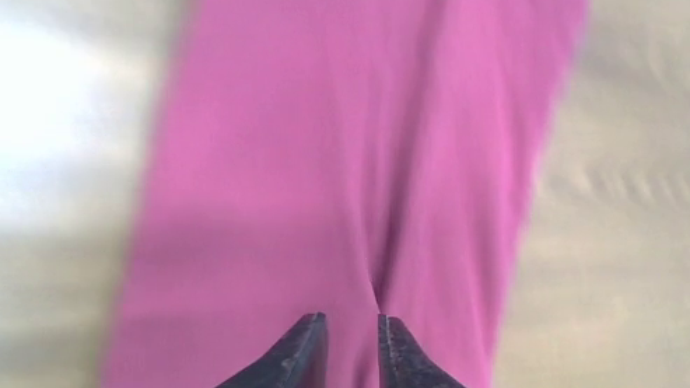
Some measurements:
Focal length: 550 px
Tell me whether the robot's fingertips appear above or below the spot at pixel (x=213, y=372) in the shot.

above

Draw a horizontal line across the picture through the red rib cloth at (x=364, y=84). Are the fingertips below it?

yes

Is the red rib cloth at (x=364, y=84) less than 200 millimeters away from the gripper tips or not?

yes

